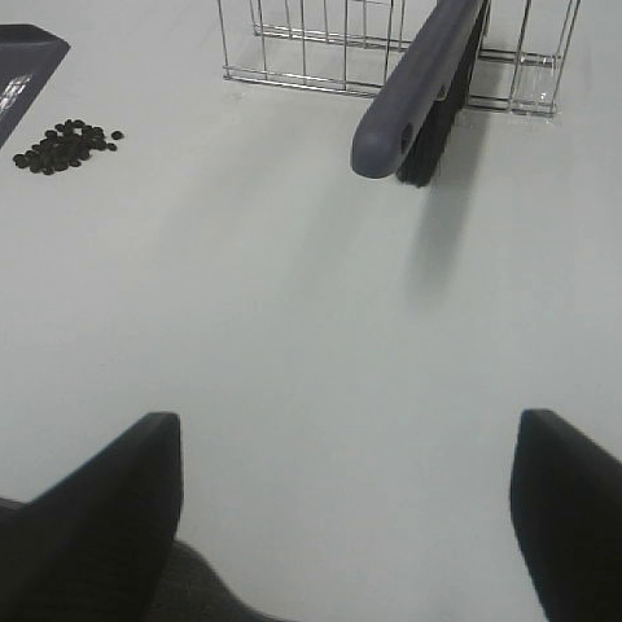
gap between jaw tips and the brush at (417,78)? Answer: Approx. 0.283 metres.
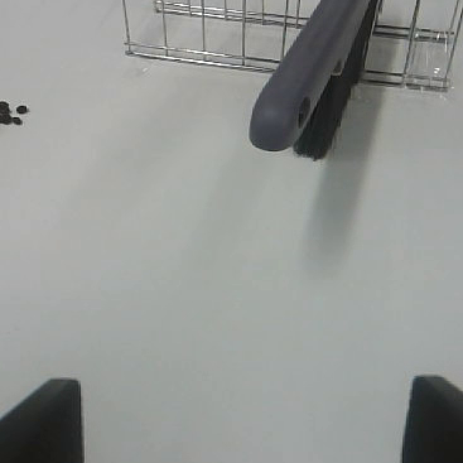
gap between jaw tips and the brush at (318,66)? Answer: Approx. 0.279 metres.
